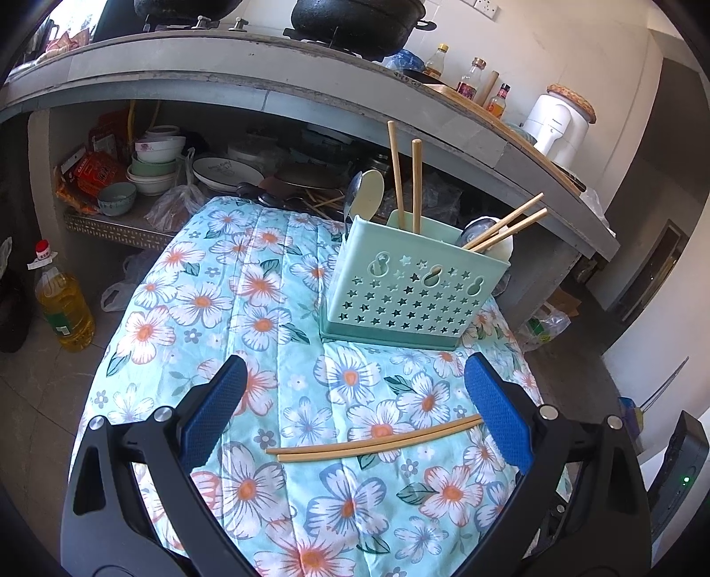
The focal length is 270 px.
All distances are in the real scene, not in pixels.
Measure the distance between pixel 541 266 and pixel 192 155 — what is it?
0.976 m

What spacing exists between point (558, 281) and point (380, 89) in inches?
28.81

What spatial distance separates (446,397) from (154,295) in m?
0.340

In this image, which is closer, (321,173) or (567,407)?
(321,173)

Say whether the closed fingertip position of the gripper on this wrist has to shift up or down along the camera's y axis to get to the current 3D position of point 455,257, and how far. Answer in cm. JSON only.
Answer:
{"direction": "up", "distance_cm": 5.9}

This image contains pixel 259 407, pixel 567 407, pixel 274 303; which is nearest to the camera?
pixel 259 407

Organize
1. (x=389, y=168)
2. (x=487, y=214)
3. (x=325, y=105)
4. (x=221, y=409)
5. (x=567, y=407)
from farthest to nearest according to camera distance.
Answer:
(x=567, y=407), (x=389, y=168), (x=487, y=214), (x=325, y=105), (x=221, y=409)

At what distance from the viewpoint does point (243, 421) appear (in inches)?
7.26

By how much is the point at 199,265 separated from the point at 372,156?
693 mm

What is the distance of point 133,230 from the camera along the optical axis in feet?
1.487

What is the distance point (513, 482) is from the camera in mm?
207

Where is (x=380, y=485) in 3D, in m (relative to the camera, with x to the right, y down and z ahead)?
(0.020, 0.169, 0.181)

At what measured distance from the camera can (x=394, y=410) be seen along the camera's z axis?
244 millimetres

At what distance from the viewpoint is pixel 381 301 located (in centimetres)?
28.1

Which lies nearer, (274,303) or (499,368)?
(274,303)

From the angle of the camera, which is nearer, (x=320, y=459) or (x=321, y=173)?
(x=320, y=459)

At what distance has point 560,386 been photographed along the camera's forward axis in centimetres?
120.5

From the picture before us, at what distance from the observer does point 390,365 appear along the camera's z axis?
0.280 m

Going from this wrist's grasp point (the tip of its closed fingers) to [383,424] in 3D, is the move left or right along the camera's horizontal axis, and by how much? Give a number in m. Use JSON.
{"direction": "right", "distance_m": 0.025}

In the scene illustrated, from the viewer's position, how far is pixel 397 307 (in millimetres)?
288

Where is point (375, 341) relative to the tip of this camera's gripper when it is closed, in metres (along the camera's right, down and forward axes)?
(0.021, 0.032, 0.174)

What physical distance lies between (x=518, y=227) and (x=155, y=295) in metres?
0.376

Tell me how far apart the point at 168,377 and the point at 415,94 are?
0.430 meters

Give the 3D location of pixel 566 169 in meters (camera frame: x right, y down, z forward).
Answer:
(0.528, -0.283, 0.490)

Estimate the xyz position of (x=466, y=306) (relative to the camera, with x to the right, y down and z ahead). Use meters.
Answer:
(0.128, 0.029, 0.302)

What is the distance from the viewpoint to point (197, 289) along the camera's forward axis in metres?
0.260

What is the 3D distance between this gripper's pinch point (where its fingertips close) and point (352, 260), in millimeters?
128
